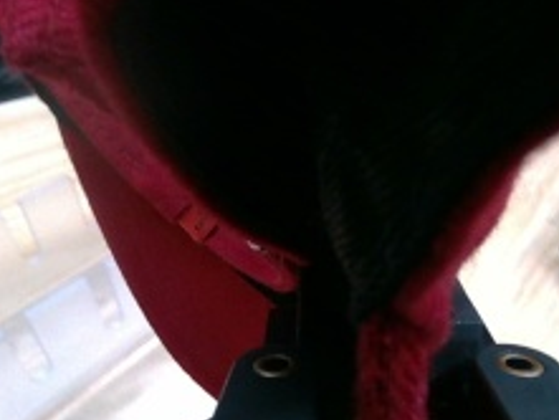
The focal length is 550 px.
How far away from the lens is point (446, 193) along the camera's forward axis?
64 millimetres

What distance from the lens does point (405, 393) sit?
0.214ft

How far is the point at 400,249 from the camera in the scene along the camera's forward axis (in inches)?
2.62

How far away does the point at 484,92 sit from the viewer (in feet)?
0.209

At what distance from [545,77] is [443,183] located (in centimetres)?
1.6

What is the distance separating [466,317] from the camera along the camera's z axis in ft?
0.269

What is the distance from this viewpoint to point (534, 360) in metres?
0.073

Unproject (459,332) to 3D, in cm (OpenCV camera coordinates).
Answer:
(2.7, 1.8, 7.9)

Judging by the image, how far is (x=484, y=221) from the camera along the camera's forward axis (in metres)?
0.064

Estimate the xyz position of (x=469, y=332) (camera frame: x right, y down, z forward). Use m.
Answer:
(0.028, 0.018, 0.079)

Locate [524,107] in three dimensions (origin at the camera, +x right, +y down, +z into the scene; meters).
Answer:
(0.028, -0.012, 0.061)

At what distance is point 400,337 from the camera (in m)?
0.066

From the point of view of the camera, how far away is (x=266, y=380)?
7.1 centimetres

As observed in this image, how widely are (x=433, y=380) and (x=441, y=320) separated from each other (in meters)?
0.014
